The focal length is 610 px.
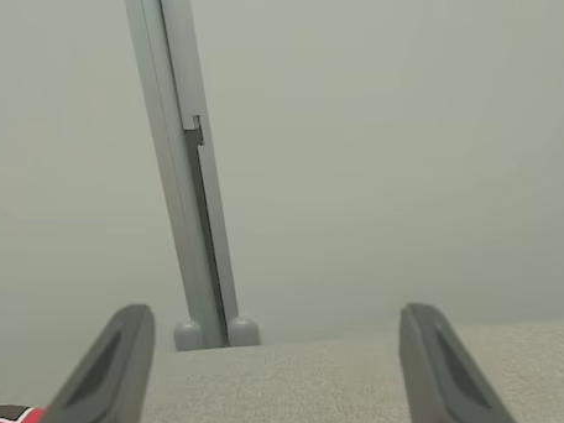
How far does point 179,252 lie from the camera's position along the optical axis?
760 millimetres

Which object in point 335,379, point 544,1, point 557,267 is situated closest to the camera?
point 335,379

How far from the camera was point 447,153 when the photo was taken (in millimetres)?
705

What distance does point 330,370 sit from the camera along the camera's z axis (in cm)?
41.0

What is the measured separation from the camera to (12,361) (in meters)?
0.799

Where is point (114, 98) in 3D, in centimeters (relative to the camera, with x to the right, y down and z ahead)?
(-19.3, -13.0, 71.2)

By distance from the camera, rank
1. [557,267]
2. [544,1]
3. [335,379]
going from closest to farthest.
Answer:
[335,379] < [544,1] < [557,267]

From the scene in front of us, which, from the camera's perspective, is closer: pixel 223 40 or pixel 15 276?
pixel 223 40

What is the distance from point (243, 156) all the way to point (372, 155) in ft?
0.494

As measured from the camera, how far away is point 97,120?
719mm

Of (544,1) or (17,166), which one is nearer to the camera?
(544,1)

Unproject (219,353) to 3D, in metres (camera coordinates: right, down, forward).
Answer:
(-0.047, 0.107, 0.451)

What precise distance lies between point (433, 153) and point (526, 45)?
0.479 ft

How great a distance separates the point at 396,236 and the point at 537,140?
188 mm

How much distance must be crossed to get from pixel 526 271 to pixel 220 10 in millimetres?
466

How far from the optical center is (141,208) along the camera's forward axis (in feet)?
2.443

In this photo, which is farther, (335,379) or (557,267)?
(557,267)

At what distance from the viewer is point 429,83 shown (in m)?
0.686

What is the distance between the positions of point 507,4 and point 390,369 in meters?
0.443

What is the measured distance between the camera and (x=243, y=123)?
712 millimetres

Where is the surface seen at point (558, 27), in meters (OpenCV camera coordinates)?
(0.291, -0.192, 0.662)

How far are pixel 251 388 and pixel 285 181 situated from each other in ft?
1.203

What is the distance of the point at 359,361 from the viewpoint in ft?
1.371
